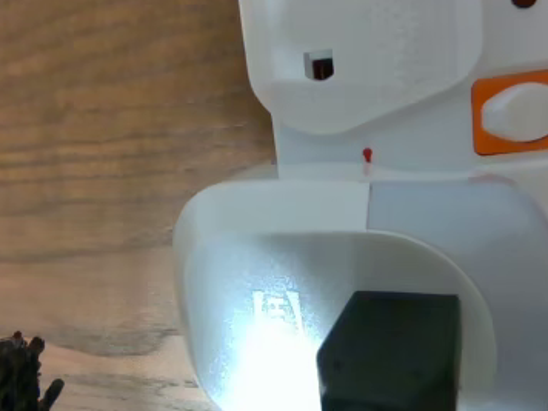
**Question:** how much do we translate the arm in the plane at right angles to the fingers to target the white adapter @ (416, 3)
In mm, please. Roughly is fine.
**Answer:** Right: 29 mm, up: 62 mm.

**Question:** How far ahead, along the approach direction, is the white adapter @ (416, 3) from the gripper fingers? In mm, please. Roughly is fine.
**Answer:** 29 mm.

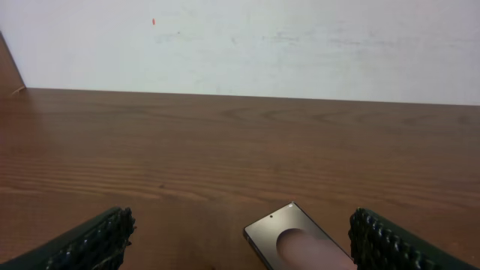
**Question:** how much do we translate the arm in the plane at right angles to the fingers to target the phone
In mm, please. Roughly is fine.
**Answer:** Right: 55 mm, down: 147 mm.

**Question:** How far ahead, along the approach direction, is the phone from the gripper fingers? In mm, please. Roughly is fine.
**Answer:** 111 mm.

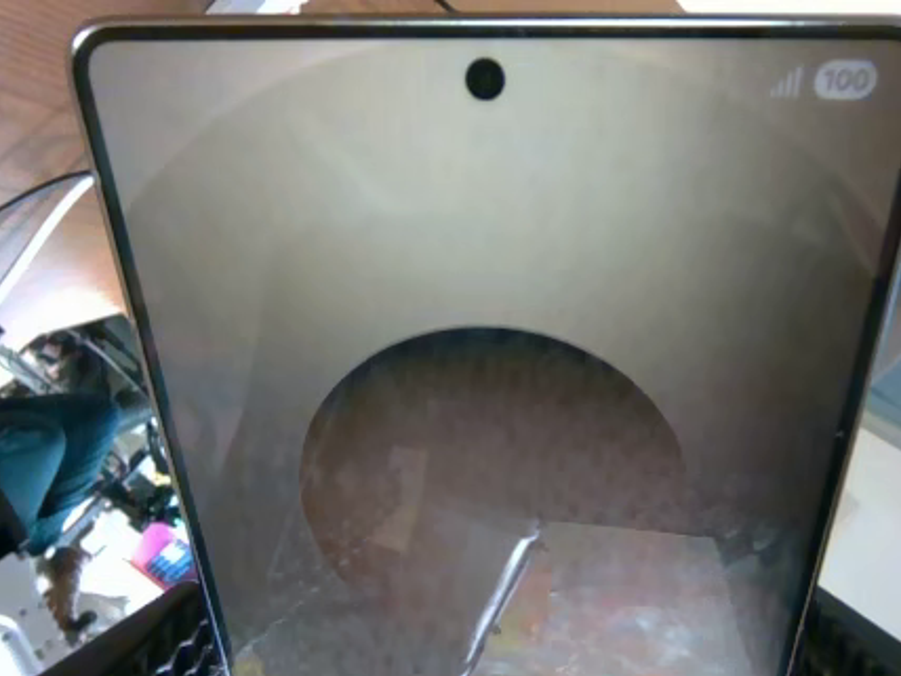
**Question:** how much do we translate the arm in the plane at right angles to the fingers to target the phone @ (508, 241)
In mm, please. Roughly is fine.
**Answer:** Right: 1 mm, up: 54 mm.

